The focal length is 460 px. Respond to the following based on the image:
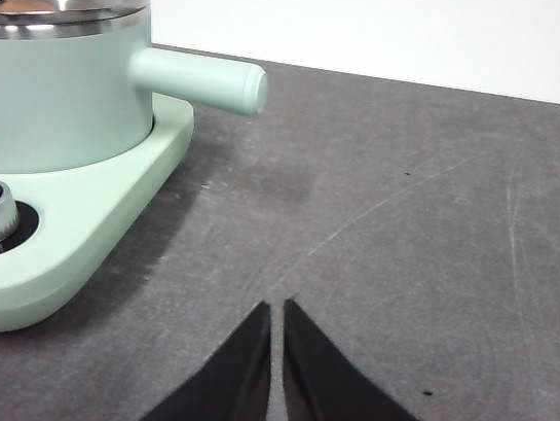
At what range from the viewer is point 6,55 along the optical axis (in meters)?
0.239

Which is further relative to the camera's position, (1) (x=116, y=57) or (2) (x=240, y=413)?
(1) (x=116, y=57)

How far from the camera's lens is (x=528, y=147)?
52.6cm

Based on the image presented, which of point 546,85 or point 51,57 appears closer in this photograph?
point 51,57

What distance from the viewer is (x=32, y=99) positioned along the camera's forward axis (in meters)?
0.255

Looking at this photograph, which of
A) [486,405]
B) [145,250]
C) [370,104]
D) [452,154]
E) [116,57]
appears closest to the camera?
[486,405]

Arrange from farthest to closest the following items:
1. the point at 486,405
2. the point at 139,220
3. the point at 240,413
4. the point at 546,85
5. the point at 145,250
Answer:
1. the point at 546,85
2. the point at 139,220
3. the point at 145,250
4. the point at 486,405
5. the point at 240,413

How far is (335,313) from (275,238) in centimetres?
8.0

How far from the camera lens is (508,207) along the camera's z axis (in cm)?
41.4

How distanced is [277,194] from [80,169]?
0.162 m

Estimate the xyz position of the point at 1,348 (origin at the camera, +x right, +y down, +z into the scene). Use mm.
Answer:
(-145, 72, 241)

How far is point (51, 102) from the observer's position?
0.261 metres

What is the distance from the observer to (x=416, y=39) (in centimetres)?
65.2

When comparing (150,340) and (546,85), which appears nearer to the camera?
(150,340)

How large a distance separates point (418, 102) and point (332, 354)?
1.899ft

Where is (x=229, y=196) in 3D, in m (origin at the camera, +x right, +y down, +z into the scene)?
(-0.042, -0.012, 0.383)

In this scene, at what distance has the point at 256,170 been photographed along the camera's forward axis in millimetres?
424

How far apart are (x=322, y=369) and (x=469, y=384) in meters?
0.205

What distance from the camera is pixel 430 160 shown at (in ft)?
1.563

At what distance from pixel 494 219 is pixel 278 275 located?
0.670 ft

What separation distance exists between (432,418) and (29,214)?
0.761ft

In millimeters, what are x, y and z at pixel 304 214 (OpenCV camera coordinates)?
(20, 3, 373)

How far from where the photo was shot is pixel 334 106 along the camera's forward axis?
0.576 meters
